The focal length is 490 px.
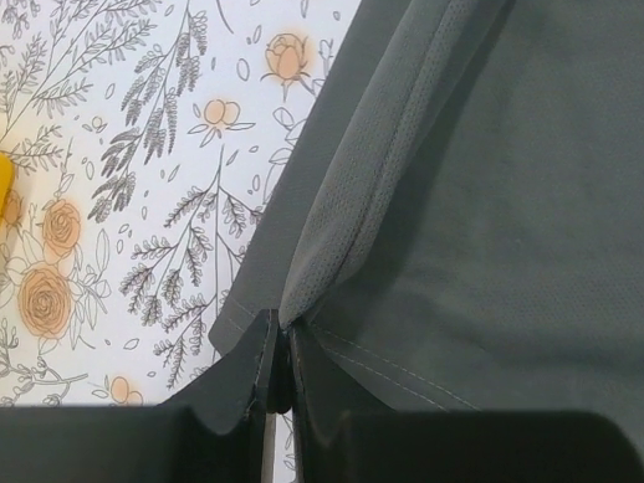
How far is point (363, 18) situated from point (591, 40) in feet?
0.248

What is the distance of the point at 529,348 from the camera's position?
0.539ft

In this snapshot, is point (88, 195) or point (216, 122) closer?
point (216, 122)

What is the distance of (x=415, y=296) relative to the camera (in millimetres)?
178

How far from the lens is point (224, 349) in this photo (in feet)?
0.660

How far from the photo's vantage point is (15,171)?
25.2 cm

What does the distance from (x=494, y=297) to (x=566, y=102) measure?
0.222ft

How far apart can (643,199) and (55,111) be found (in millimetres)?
256

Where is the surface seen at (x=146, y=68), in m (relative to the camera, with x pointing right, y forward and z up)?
(-0.081, 0.223, 0.080)

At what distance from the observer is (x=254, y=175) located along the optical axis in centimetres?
20.4

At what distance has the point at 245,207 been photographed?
8.06 inches

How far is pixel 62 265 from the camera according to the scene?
240mm

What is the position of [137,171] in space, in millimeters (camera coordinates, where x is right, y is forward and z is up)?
(-87, 224, 33)

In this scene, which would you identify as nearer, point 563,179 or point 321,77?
point 563,179

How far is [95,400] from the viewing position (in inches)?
9.11

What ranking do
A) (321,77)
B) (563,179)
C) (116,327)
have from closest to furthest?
(563,179), (321,77), (116,327)

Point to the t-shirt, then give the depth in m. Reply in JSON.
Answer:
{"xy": [470, 185], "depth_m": 0.174}

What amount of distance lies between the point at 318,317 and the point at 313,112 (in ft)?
0.260
